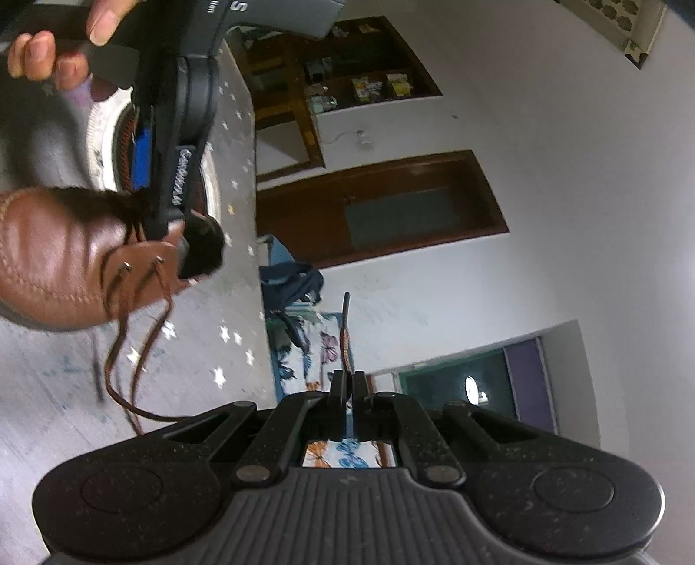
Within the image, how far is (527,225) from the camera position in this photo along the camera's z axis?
2.25m

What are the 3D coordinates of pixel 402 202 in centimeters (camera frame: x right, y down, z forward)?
(48.7, -86.4, 269.9)

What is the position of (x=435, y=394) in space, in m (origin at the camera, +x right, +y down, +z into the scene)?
(0.760, 0.792, 2.612)

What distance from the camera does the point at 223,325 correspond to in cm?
44.9

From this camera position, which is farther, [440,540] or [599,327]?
[599,327]

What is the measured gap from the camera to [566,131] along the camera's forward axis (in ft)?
6.08

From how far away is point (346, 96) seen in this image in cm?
292.0

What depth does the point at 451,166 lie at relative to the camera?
255.9cm

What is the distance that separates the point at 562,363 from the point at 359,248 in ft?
6.53

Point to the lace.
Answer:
(345, 343)

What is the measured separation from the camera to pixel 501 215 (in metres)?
2.29

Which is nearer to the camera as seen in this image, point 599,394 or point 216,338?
point 216,338

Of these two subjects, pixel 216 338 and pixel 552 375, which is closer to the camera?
pixel 216 338

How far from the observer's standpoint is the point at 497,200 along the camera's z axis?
234.0 centimetres

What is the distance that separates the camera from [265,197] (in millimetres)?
2601

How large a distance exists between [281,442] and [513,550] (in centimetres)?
5.3

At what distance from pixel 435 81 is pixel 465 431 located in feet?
12.38

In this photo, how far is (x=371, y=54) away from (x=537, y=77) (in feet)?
7.74
